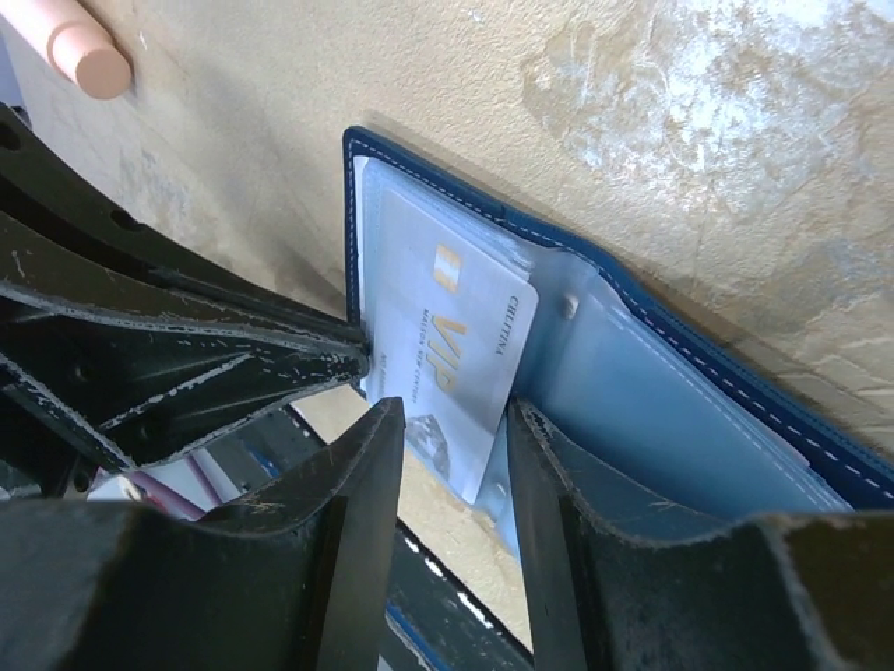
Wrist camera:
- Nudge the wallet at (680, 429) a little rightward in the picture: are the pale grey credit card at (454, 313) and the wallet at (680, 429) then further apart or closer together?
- Further apart
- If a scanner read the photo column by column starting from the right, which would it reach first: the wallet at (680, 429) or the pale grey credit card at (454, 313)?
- The wallet
